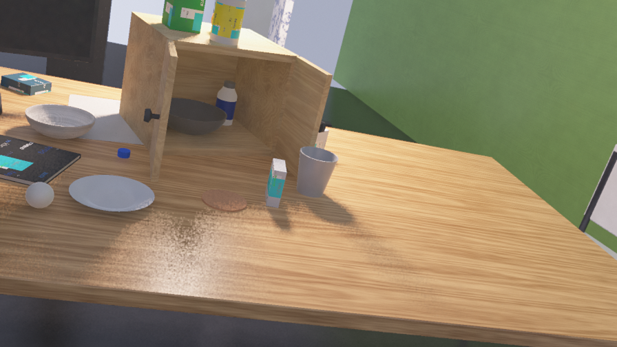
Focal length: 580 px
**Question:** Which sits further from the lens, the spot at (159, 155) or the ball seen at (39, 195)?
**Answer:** The spot at (159, 155).

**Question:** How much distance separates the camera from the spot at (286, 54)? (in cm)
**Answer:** 134.6 cm.

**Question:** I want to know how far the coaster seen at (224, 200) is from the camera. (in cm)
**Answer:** 113.6 cm.

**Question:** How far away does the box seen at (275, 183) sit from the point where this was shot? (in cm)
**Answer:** 115.1 cm.

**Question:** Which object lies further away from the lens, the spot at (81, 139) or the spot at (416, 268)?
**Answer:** The spot at (81, 139).

